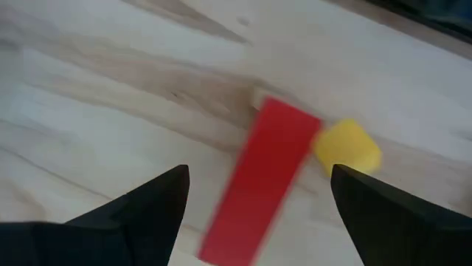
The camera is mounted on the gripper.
What is the Euclidean distance from the gripper fingertips to the small yellow block located at (346,148)? No need to be exact. The gap is 7 centimetres.
What distance separates the red bar block located at (258,184) from the camera? No need to be exact. It's about 12 centimetres away.
